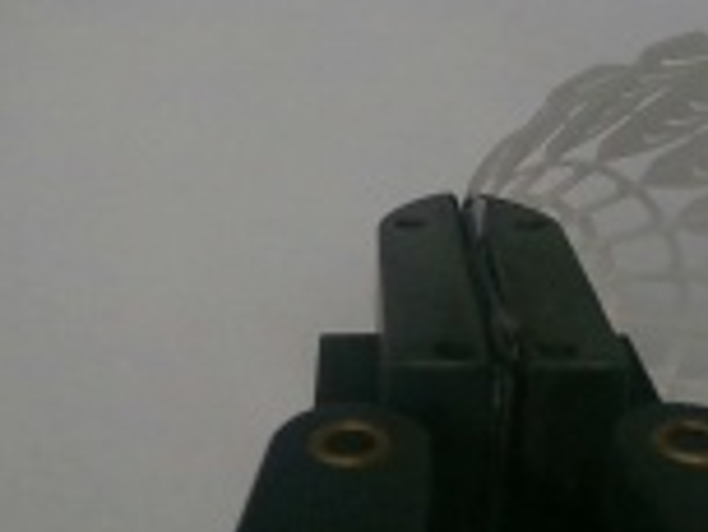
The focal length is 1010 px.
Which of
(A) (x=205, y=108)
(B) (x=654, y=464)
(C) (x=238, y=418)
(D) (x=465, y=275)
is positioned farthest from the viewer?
(A) (x=205, y=108)

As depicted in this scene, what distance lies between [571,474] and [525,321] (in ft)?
0.04

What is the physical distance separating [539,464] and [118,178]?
7.05 inches

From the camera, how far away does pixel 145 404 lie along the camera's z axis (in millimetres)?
220

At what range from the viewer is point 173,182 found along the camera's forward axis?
0.776 feet

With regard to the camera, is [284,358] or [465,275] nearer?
[465,275]

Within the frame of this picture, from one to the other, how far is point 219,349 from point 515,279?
0.13 m

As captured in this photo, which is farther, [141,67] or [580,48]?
[141,67]

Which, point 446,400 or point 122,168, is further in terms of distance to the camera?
point 122,168

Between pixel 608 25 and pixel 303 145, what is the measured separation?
0.240 ft

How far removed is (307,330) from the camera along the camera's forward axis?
8.46 inches

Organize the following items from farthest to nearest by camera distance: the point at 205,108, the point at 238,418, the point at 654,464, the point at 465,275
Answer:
1. the point at 205,108
2. the point at 238,418
3. the point at 465,275
4. the point at 654,464

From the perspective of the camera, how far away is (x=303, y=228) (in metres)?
0.22

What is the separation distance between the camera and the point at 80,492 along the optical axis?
21.8 cm

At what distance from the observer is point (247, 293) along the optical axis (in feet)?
0.73

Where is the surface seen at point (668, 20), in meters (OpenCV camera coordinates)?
(0.068, -0.053, 0.214)

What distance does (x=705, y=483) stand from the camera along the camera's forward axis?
69 mm

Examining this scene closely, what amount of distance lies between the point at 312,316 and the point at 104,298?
0.05 m

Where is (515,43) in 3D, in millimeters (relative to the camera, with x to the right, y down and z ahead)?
(36, -50, 223)

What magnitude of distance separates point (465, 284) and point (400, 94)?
5.49 inches

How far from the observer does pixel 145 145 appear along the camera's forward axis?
9.52 inches

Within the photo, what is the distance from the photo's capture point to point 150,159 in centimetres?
24.0

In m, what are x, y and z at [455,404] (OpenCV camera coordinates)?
(0.008, 0.011, 0.081)
